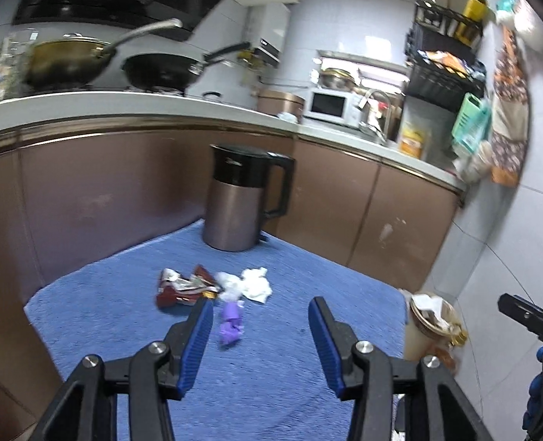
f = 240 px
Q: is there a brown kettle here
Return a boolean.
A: true
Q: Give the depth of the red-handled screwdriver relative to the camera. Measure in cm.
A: This photo doesn't show any red-handled screwdriver.
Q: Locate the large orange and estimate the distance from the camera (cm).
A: I don't see any large orange in this image.
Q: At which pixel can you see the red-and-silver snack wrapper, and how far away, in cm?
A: (183,288), 39 cm
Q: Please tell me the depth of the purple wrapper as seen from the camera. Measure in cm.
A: 33 cm
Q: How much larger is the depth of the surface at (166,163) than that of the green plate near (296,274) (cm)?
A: This image doesn't seem to have a green plate in it.
